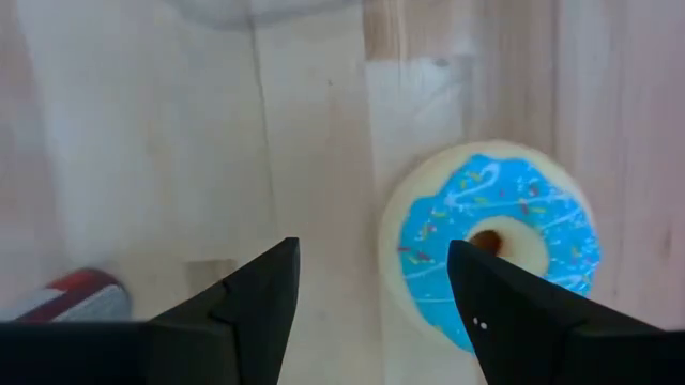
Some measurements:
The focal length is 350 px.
(1) is the camera less than 0.3 metres away from point (654, 261)
Return a boolean.
Solution: True
(2) Can you measure point (386, 162) to point (571, 191)? A rough figure will do.
Solution: 0.07 metres
(3) what depth is point (571, 191) at
A rough figure will do.
Solution: 0.12 metres
(4) depth from camera for point (414, 59)
A rough figure will do.
Solution: 0.14 metres
(5) Point (482, 34) is how far from the camera? A rough figure will do.
Solution: 0.14 metres
